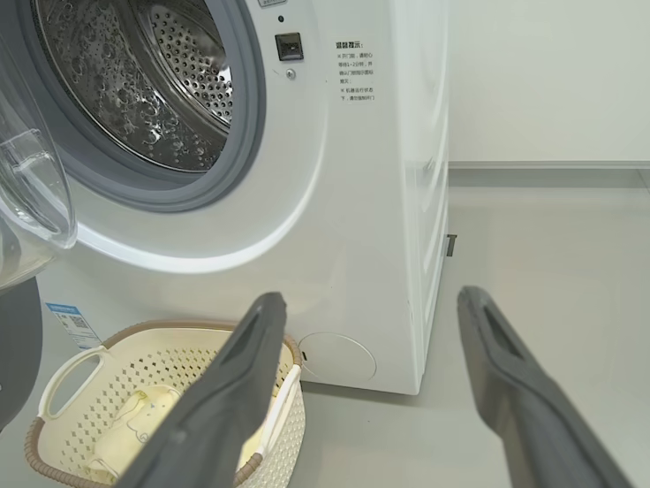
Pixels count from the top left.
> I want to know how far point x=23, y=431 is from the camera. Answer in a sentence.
The camera is 67.3 cm from point x=23, y=431.
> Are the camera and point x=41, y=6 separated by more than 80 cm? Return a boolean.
False
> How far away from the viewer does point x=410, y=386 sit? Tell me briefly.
55.6 cm.
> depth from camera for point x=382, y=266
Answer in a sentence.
I'd say 45.3 cm.
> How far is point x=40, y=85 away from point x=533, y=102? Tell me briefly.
Estimated: 85.9 cm.
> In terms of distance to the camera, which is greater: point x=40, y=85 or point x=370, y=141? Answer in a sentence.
The more distant is point x=40, y=85.
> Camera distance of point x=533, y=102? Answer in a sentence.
Its depth is about 89.6 cm.
